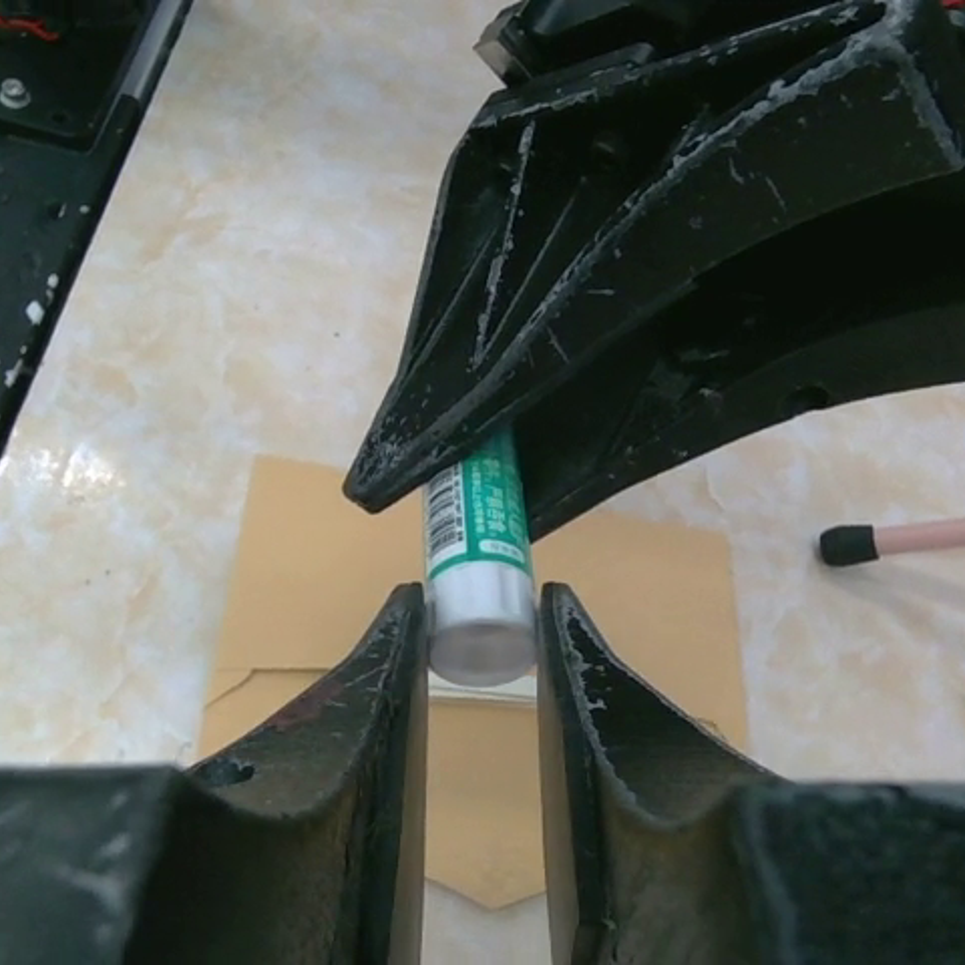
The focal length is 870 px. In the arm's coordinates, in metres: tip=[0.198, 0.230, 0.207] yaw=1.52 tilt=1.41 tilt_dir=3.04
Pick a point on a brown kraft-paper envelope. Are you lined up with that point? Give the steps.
Brown kraft-paper envelope: pixel (326, 553)
Spot straight below the gripper: (326, 808)
Offset right in the picture ≈ -0.011 m
Offset up in the picture ≈ 0.099 m
Picture right, in the arm's axes = (cos(yaw), sin(yaw)) = (cos(1.52), sin(1.52)) = (0.051, 0.999)
Picture up, in the arm's axes = (-sin(yaw), cos(yaw)) = (-0.999, 0.051)
Move = offset right × picture right + offset up × picture up = -0.011 × (0.051, 0.999) + 0.099 × (-0.999, 0.051) = (-0.099, -0.006) m
Target = tip + move = (0.198, 0.230) + (-0.099, -0.006) = (0.099, 0.224) m
Length of the move = √((-0.099)² + (-0.006)²) = 0.099 m
Lined up (within 0.02 m)? 0.099 ≥ 0.02, so no
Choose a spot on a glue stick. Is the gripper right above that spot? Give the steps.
Glue stick: pixel (473, 493)
Spot straight below the gripper: (326, 808)
Offset right in the picture ≈ -0.004 m
Offset up in the picture ≈ 0.021 m
Picture right, in the arm's axes = (cos(yaw), sin(yaw)) = (cos(1.52), sin(1.52)) = (0.051, 0.999)
Picture up, in the arm's axes = (-sin(yaw), cos(yaw)) = (-0.999, 0.051)
Move = offset right × picture right + offset up × picture up = -0.004 × (0.051, 0.999) + 0.021 × (-0.999, 0.051) = (-0.021, -0.003) m
Target = tip + move = (0.198, 0.230) + (-0.021, -0.003) = (0.177, 0.227) m
Length of the move = √((-0.021)² + (-0.003)²) = 0.021 m
Lined up (within 0.02 m)? 0.021 ≥ 0.02, so no
